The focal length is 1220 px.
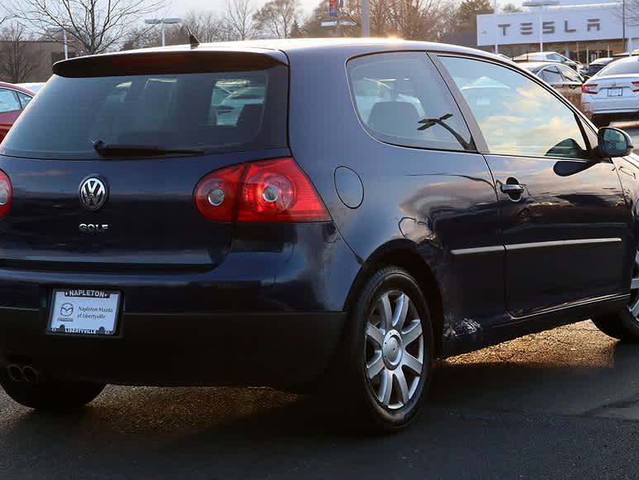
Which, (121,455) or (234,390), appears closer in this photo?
(121,455)

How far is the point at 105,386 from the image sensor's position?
19.9ft

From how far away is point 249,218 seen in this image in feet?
14.9

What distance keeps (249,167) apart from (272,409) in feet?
4.51

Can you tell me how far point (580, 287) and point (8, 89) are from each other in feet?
48.2

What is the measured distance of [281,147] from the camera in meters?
4.64

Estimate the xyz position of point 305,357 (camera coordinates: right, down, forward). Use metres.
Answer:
(-0.05, 0.45, 4.63)

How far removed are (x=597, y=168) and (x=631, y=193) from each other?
1.06 ft

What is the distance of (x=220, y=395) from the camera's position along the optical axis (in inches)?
227

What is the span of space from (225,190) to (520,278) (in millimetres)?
1737

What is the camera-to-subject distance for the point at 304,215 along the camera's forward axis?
15.0ft

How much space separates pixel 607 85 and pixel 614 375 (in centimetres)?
2153

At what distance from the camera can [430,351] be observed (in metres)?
5.17

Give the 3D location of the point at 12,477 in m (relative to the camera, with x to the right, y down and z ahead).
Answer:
(-1.14, 0.88, 4.56)

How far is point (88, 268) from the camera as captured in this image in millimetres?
4711

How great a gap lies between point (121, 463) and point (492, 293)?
1.84 m

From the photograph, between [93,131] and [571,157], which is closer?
[93,131]

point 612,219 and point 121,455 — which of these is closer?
point 121,455

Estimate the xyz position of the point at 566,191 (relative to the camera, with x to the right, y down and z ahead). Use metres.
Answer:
(1.21, -0.24, 6.00)

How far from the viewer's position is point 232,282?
177 inches

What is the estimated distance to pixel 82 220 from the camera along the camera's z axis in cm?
477
